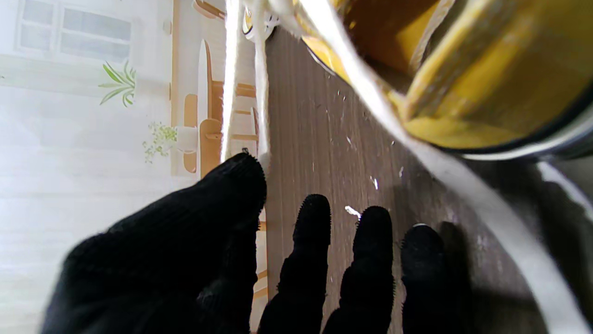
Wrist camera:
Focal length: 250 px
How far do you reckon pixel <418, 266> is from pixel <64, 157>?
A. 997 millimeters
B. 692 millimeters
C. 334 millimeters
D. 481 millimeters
D
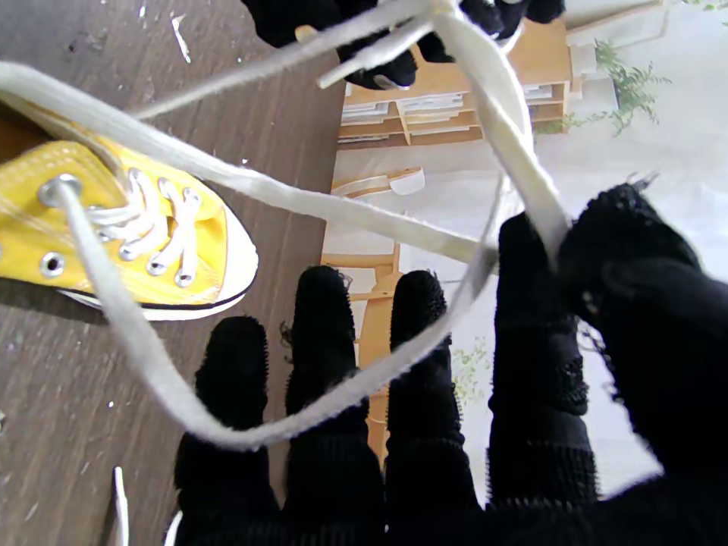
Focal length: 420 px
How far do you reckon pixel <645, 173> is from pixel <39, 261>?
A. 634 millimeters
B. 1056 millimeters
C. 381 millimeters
A
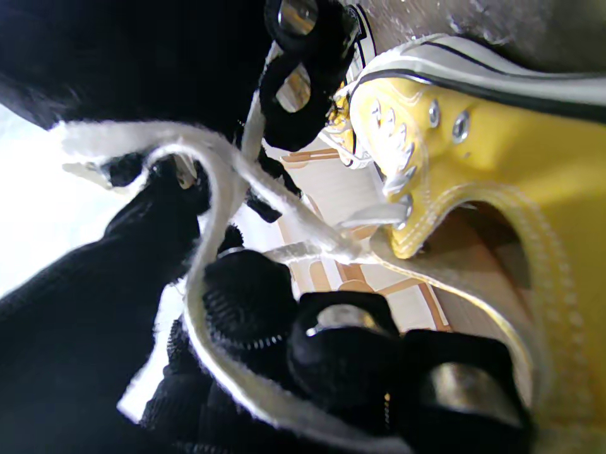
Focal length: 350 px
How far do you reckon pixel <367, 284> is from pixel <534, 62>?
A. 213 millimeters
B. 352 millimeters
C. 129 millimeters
B
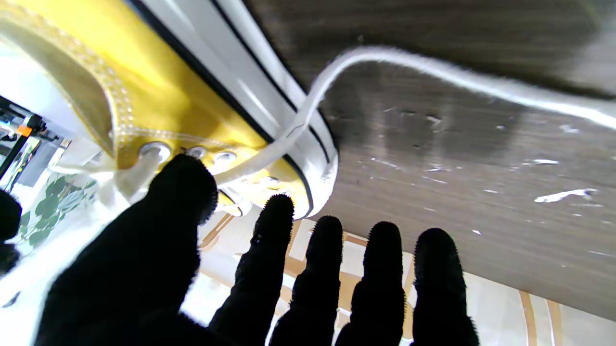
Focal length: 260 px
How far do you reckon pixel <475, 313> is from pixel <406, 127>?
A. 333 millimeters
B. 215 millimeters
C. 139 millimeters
A
